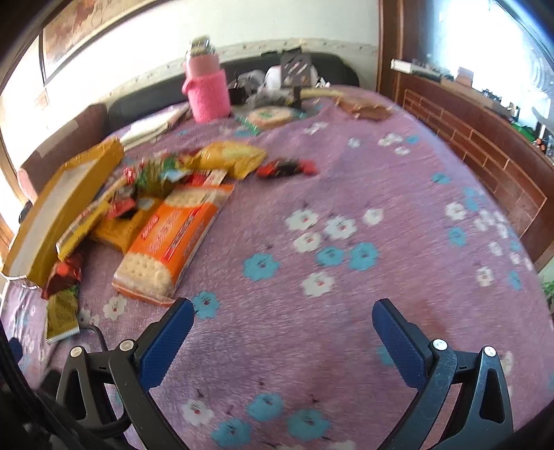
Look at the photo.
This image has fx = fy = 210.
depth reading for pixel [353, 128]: 288 mm
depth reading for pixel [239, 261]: 156 mm
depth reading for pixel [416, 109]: 810 mm
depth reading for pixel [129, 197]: 174 mm
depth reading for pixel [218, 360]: 111 mm
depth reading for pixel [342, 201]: 189 mm
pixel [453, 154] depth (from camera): 243 mm
